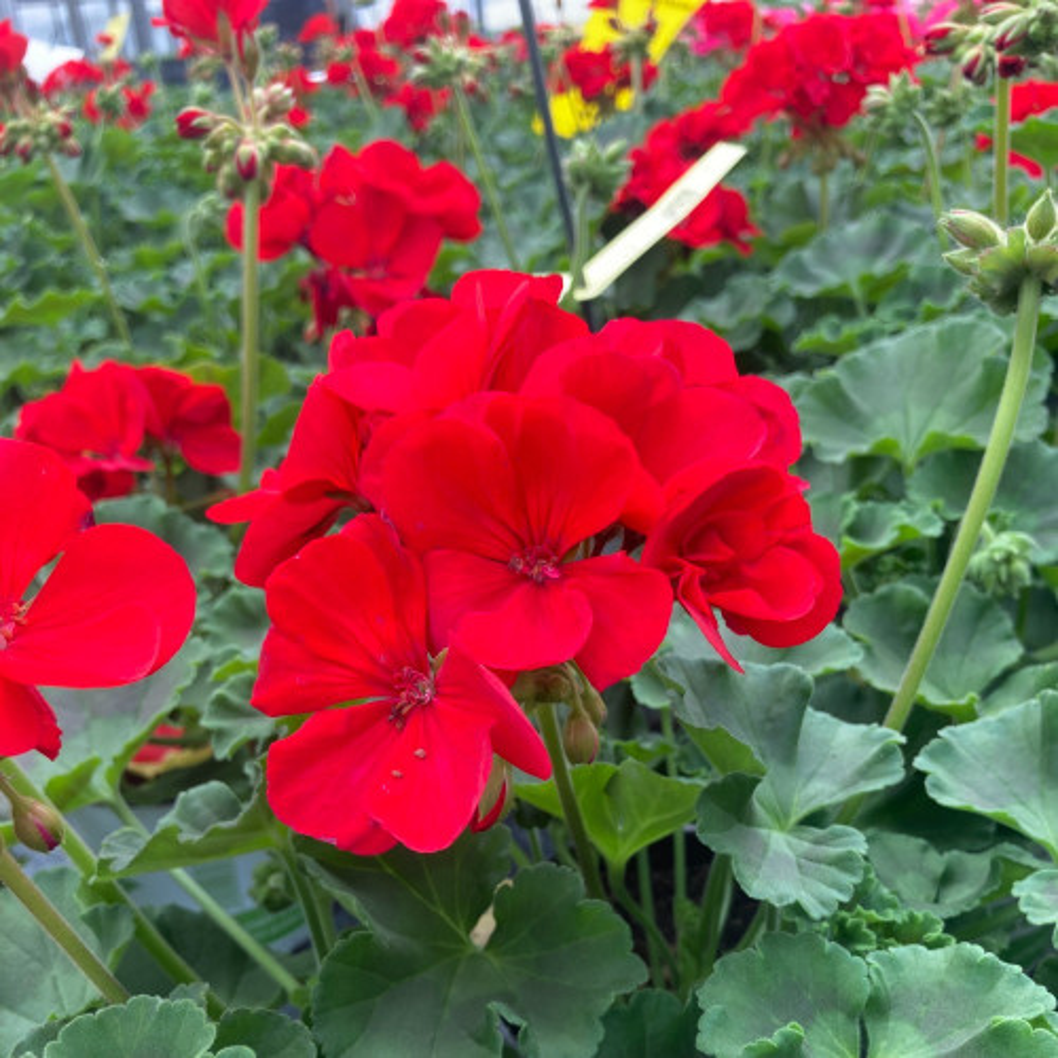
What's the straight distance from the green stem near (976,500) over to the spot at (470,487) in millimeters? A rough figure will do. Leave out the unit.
116
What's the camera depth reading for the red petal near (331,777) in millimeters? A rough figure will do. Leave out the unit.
316
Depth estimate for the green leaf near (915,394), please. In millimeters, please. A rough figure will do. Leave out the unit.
548
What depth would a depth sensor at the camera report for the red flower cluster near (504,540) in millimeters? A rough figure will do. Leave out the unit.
315
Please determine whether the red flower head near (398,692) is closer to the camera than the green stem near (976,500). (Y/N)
Y
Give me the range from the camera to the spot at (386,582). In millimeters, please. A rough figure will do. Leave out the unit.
312
